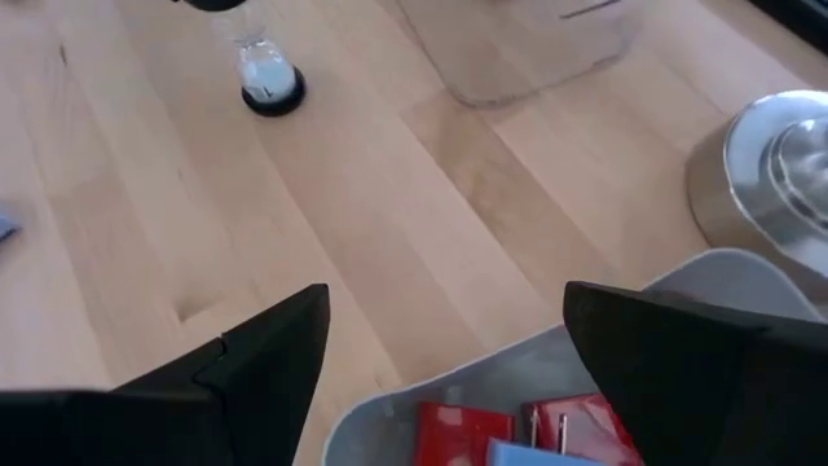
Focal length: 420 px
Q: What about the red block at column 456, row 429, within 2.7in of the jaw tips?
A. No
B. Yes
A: A. No
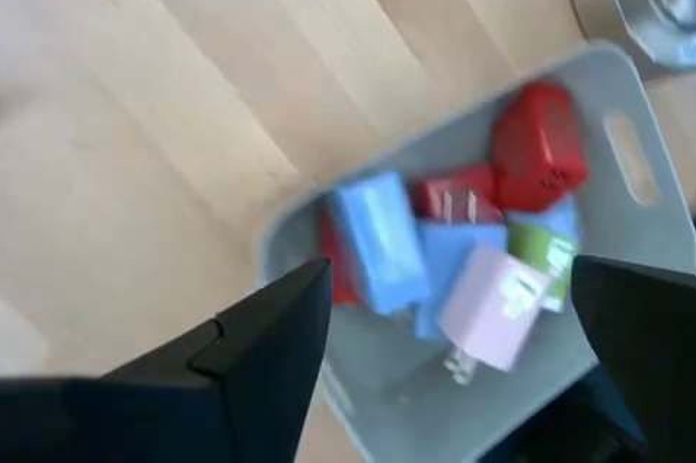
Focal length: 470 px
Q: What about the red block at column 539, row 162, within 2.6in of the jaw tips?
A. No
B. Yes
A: A. No
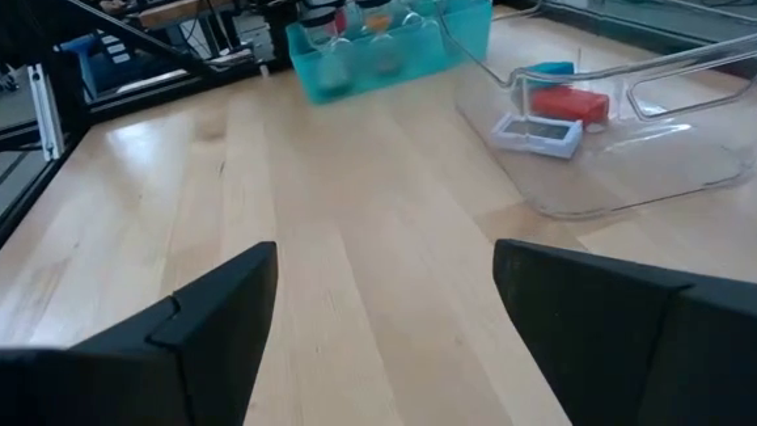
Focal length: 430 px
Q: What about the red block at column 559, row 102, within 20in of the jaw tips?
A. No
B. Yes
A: B. Yes
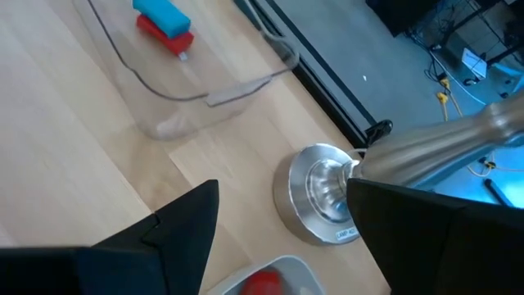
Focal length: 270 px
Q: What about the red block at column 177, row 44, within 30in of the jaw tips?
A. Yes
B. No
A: A. Yes
